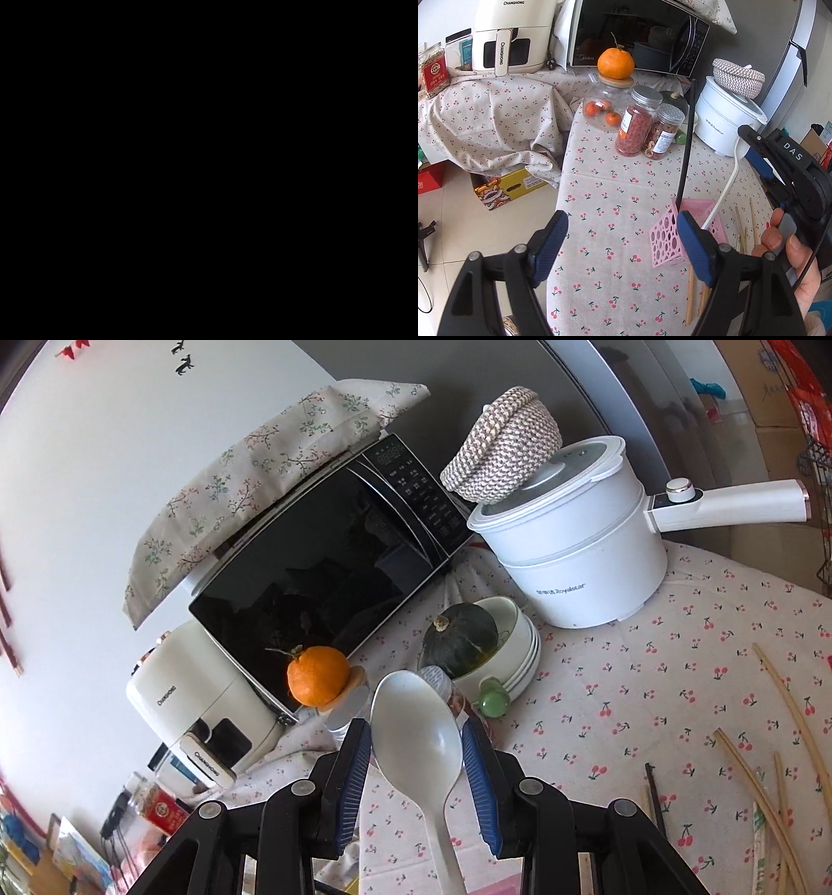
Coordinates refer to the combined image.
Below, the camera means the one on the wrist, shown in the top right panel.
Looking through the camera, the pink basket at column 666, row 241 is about 215 mm away.
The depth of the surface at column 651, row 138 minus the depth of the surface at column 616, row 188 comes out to 49 mm.
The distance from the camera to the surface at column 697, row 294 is 214 mm.
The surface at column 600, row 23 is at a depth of 306 mm.
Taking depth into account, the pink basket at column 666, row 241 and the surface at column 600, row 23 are 470 mm apart.
